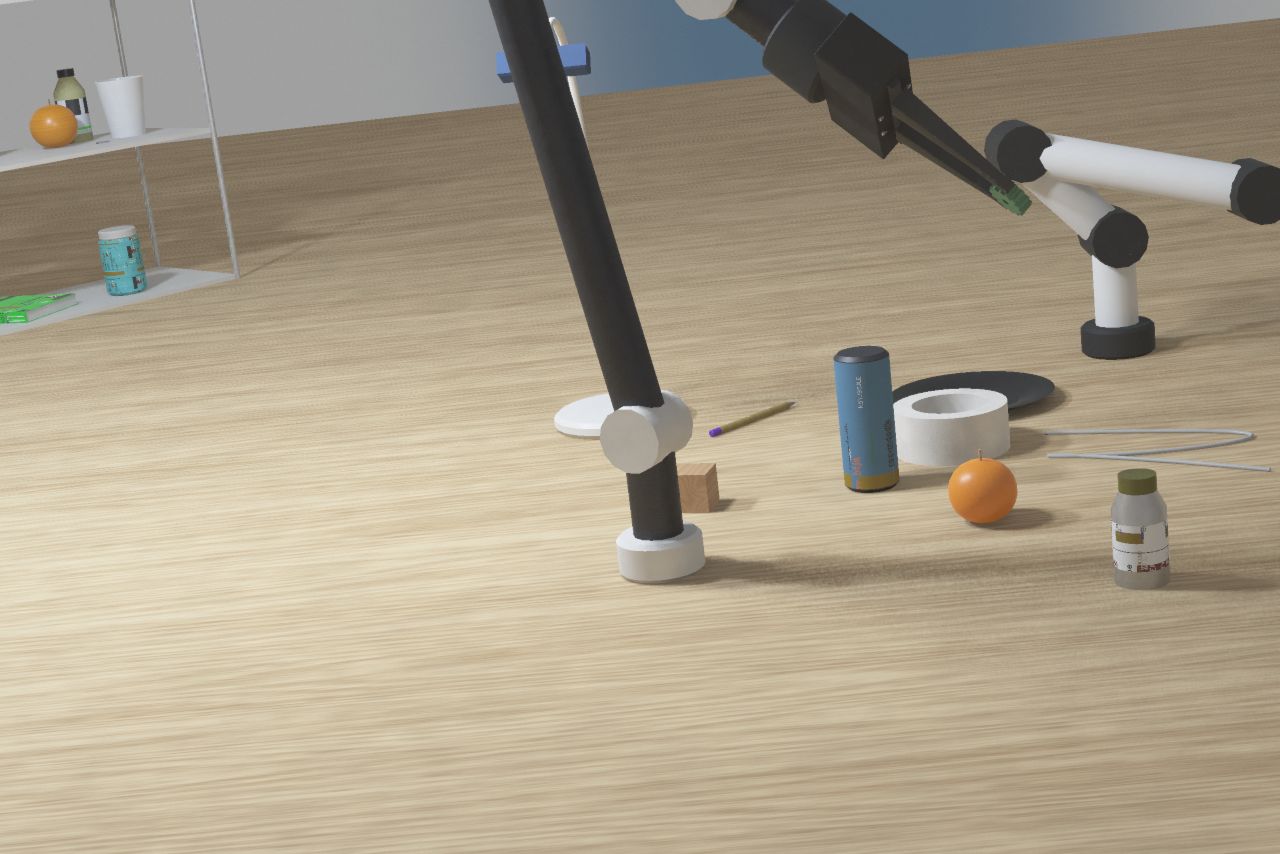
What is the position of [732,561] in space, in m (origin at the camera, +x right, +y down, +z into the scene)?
(0.082, 0.119, 1.748)

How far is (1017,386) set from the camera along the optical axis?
2.186m

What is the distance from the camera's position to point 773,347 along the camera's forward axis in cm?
254.4

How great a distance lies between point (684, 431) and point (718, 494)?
0.221 m

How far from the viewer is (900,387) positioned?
2.216 m

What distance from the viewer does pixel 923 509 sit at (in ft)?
6.001

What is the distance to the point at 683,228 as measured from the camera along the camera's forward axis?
11.625ft

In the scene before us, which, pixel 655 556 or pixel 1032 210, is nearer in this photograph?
pixel 655 556

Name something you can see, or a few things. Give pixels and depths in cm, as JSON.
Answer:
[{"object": "gear", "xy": [1012, 199], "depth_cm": 148.0}]

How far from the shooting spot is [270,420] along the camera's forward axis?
2468 millimetres

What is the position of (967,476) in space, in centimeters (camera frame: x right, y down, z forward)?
(28.9, 4.4, 175.0)

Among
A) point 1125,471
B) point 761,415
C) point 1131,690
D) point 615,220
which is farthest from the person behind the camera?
point 615,220

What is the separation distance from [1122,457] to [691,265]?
1.360 metres

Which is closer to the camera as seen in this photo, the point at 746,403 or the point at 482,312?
the point at 746,403

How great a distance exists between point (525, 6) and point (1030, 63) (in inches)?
168.65

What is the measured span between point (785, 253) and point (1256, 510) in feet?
5.041

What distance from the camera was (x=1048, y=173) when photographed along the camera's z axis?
2.230 meters

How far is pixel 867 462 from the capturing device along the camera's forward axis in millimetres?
1885
